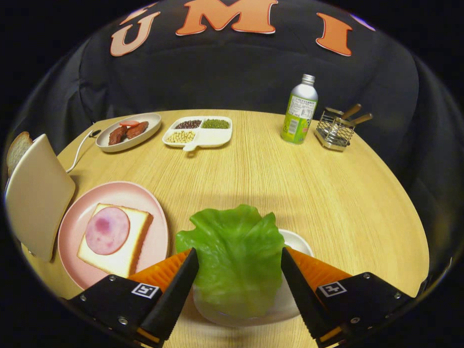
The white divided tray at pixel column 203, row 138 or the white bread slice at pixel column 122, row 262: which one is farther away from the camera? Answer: the white divided tray
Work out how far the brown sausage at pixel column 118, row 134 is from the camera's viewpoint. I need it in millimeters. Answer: ~324 millimetres
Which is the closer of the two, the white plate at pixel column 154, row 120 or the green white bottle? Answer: the green white bottle
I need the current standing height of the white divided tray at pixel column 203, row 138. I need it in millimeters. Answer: ~22 millimetres
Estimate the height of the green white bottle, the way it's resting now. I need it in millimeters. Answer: ~189 millimetres
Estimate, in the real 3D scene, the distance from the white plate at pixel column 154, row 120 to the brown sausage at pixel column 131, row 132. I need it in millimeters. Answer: ~96 millimetres
